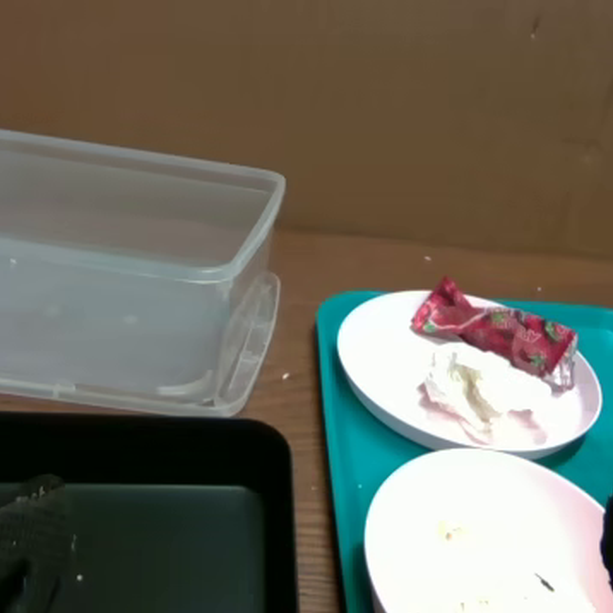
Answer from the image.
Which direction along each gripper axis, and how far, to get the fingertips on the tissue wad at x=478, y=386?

right by 8.6 centimetres, down by 12.4 centimetres, forward by 22.1 centimetres

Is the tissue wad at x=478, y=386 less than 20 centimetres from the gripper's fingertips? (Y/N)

N

